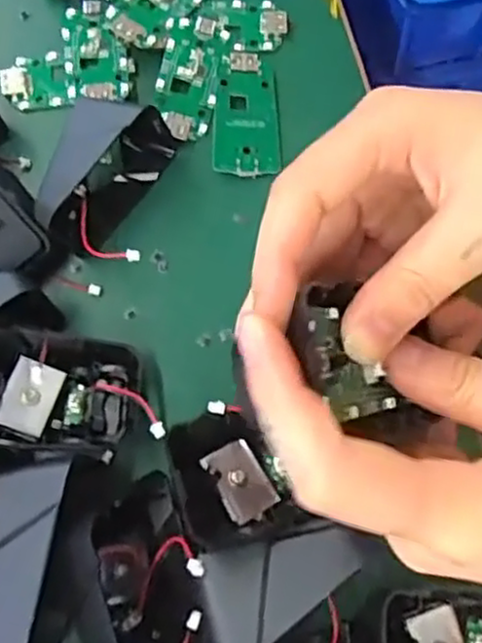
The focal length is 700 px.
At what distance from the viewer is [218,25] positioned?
1.101 ft

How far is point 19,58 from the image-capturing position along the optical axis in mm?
332

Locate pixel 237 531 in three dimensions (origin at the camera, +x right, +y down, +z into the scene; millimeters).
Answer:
(-1, 72, 273)

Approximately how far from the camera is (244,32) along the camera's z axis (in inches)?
13.18

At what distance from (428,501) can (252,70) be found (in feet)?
0.74

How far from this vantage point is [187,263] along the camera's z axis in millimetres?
320

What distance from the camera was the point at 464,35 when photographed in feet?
1.85

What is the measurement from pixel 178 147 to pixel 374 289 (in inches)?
6.18

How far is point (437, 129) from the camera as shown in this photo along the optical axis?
202 millimetres

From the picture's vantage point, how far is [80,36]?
0.33 metres

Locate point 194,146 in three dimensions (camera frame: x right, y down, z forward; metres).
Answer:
(-0.023, -0.086, 0.327)

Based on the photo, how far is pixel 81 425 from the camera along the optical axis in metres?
0.30

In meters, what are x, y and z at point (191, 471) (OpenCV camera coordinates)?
(-0.018, 0.053, 0.283)

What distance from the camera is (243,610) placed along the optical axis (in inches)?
10.37
